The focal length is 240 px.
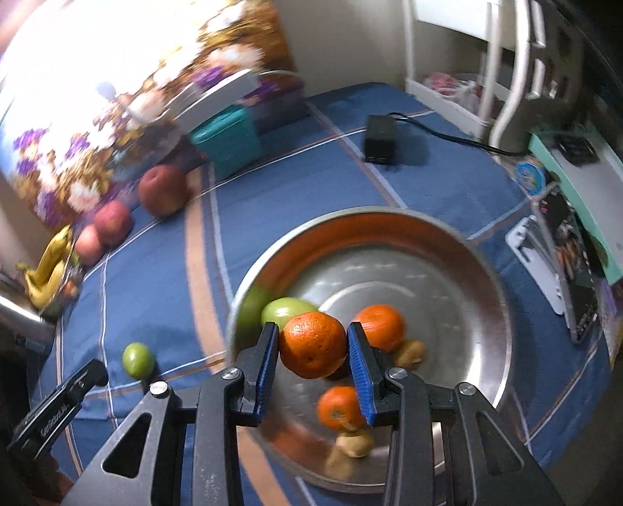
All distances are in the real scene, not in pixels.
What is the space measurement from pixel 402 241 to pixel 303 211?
0.111m

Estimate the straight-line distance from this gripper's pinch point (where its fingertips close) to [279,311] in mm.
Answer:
54

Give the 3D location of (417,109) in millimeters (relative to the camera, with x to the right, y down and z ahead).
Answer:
(185, -275, 317)

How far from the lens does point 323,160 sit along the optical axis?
28.9 centimetres

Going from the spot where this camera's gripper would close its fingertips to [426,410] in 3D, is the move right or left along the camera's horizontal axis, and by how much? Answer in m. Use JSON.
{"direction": "right", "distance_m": 0.035}

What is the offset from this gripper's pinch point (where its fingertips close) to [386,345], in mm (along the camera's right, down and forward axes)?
(52, 18, 27)

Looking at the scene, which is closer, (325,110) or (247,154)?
(247,154)

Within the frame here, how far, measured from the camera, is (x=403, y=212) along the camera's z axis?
194 millimetres

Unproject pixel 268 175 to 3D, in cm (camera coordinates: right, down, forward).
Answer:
(-5.6, -12.1, 29.3)

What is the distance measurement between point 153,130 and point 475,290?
1.525ft

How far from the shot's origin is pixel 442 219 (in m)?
0.221

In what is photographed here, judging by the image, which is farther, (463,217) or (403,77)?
(403,77)

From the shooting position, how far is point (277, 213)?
0.857 ft

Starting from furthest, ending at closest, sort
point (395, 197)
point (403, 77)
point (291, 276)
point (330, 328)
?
point (403, 77)
point (395, 197)
point (291, 276)
point (330, 328)

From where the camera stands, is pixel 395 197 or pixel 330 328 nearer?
pixel 330 328

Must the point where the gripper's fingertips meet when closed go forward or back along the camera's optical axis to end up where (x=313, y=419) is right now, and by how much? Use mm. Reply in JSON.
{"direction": "forward", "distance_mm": 39}

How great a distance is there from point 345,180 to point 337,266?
113mm

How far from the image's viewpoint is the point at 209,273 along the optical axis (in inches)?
9.57

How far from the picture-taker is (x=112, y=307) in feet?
0.854

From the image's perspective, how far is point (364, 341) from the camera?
0.330 feet

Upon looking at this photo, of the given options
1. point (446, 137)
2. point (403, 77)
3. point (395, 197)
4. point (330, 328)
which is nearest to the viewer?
point (330, 328)

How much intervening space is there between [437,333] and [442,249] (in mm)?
74

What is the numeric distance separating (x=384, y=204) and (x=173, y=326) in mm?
265

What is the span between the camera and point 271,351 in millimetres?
98

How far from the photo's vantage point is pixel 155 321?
232 millimetres

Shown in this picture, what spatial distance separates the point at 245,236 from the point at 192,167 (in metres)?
0.210

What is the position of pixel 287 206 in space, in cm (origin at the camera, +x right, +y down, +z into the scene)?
(-2.6, -6.9, 26.3)
